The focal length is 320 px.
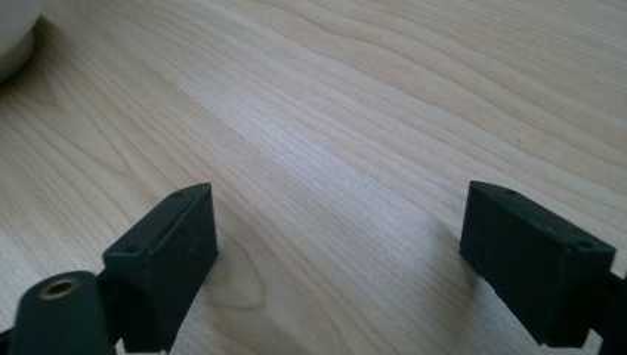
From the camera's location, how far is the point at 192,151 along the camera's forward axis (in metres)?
0.143

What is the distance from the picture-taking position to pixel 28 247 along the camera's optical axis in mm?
122

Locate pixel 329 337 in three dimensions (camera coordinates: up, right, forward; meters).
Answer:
(-0.054, 0.005, 0.108)

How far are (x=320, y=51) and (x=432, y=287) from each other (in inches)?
4.96

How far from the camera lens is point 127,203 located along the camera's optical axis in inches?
5.14

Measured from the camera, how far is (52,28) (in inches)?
7.15

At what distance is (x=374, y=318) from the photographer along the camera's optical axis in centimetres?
11.1

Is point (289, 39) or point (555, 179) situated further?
point (289, 39)

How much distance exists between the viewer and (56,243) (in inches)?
4.82

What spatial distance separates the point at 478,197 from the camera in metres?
0.088

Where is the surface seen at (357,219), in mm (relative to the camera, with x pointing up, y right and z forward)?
(-17, 18, 128)

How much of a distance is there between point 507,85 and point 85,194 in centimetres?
20.0

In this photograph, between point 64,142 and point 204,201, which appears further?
point 64,142

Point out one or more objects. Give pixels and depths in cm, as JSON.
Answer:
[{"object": "bowl", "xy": [17, 36], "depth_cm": 15.1}]

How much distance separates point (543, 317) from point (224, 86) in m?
0.151

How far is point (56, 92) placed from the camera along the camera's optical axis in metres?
0.159

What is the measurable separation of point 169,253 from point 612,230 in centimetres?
15.8

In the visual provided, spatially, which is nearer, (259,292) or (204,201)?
(204,201)
